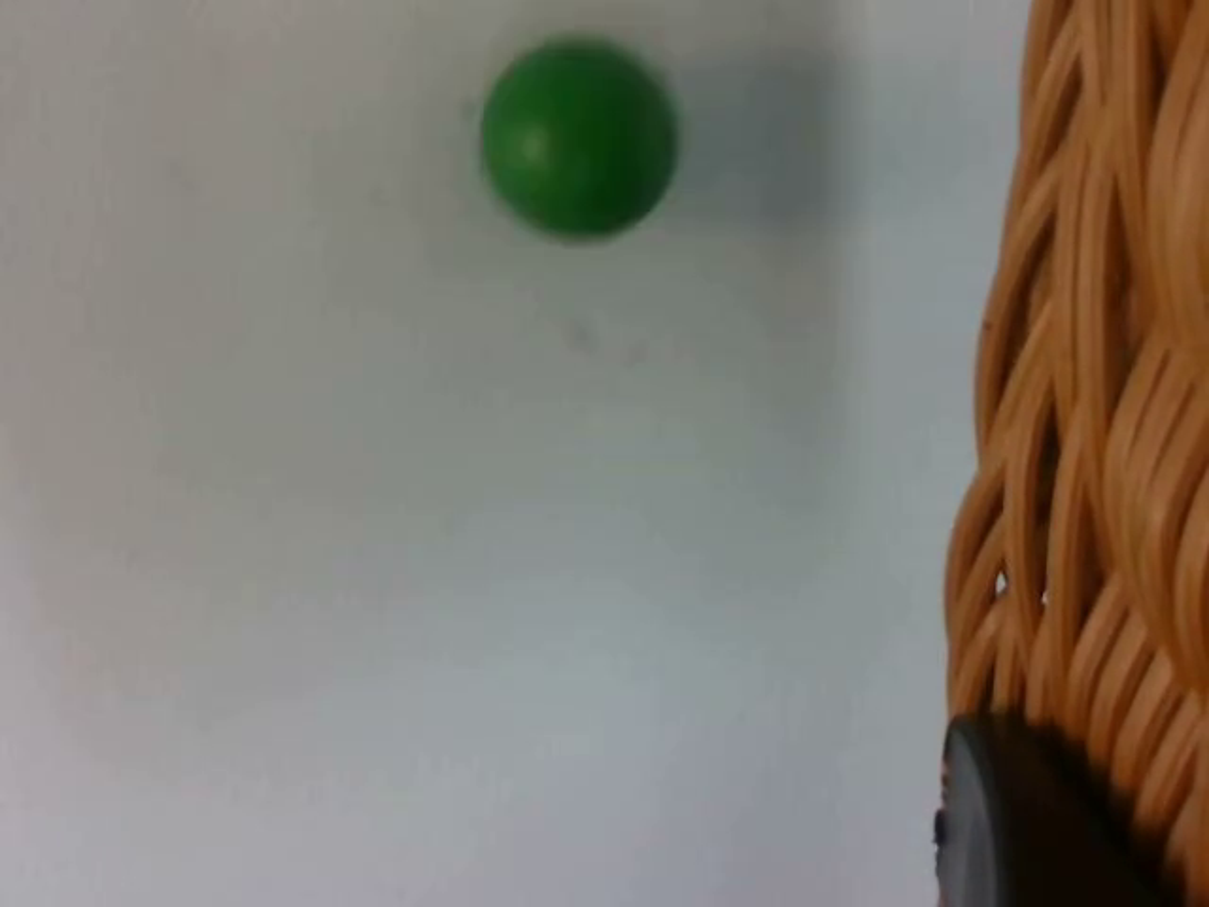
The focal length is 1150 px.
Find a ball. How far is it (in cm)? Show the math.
Location: (580, 138)
Endpoints: (480, 137), (677, 137)
Size in pixels = 677 − 480 = 197 px
Real size ≈ 4.5 cm
Depth = focal length × real size ÷ size in pixels = 1150 × 4.5 ÷ 197 = 26.3 cm
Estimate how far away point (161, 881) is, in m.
0.275
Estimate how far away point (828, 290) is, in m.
0.324
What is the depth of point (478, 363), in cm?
28.6
